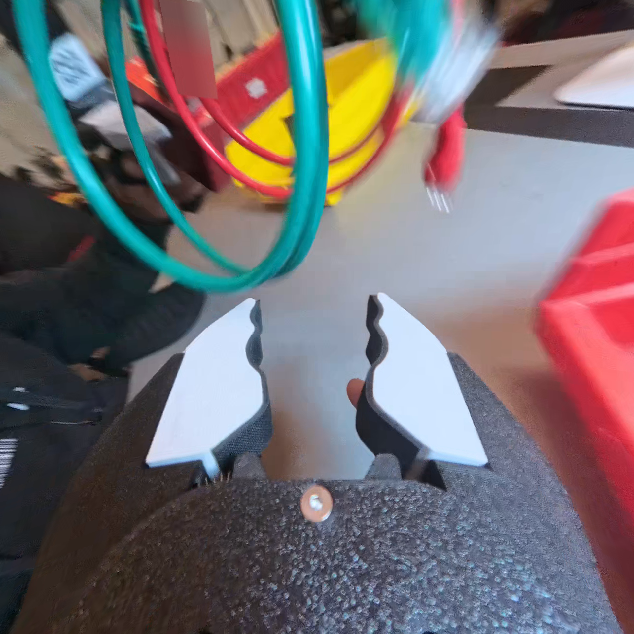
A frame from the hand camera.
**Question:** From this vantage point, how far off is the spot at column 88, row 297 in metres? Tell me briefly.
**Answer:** 0.369 meters from the camera.

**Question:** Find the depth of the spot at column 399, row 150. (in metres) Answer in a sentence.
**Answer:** I'd say 0.395 meters.

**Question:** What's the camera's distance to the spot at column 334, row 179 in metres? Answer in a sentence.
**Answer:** That's 0.362 meters.

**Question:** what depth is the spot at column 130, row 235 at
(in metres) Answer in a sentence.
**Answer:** The depth is 0.104 meters.

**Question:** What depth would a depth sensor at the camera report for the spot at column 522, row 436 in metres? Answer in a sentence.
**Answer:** I'd estimate 0.065 meters.

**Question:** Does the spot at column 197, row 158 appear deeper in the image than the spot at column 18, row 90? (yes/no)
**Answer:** No

